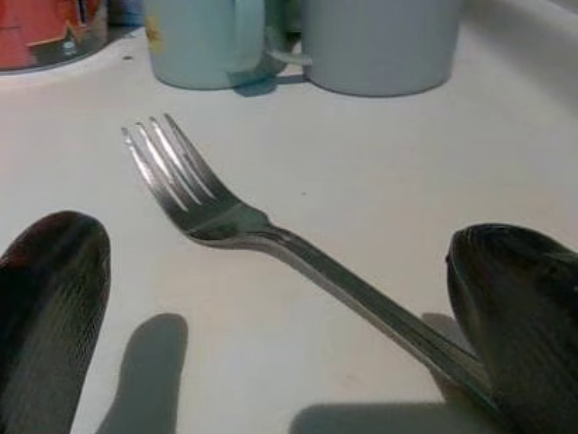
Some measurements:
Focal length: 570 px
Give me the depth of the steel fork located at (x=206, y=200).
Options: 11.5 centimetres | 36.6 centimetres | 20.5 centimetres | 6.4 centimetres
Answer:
20.5 centimetres
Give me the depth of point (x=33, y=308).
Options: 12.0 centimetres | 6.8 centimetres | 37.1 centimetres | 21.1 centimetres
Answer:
6.8 centimetres
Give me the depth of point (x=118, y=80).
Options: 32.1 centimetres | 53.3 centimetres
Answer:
32.1 centimetres
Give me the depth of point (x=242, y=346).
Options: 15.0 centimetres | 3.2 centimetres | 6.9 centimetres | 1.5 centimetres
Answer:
15.0 centimetres
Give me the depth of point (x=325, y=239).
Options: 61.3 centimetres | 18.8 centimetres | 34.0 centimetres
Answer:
18.8 centimetres
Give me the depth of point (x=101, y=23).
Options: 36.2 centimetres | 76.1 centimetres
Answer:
36.2 centimetres
